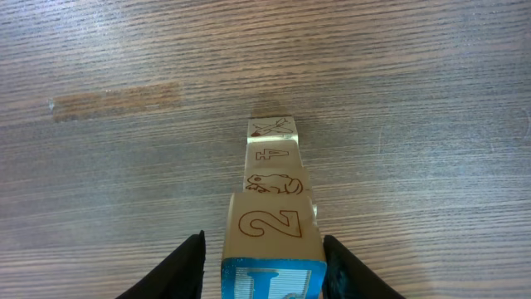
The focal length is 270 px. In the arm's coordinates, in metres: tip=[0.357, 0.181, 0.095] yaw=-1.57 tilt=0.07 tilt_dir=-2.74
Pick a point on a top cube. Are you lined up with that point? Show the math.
Top cube: at (271, 129)
Where the gripper would land: (262, 247)
Gap right in the image ≈ 0.007 m
Gap up in the image ≈ 0.008 m
Image right, in the arm's axes = (cos(yaw), sin(yaw)) = (cos(-1.57), sin(-1.57)) = (0.001, -1.000)
Image up, in the arm's axes = (-sin(yaw), cos(yaw)) = (1.000, 0.001)
Move = gap right × image right + gap up × image up = 0.007 × (0.001, -1.000) + 0.008 × (1.000, 0.001) = (0.008, -0.007) m
Target = tip + move = (0.357, 0.181) + (0.008, -0.007) = (0.365, 0.174) m
Length of the move = √(0.008² + (-0.007)²) = 0.011 m
Lined up (within 0.02 m)? 0.011 < 0.02, so yes
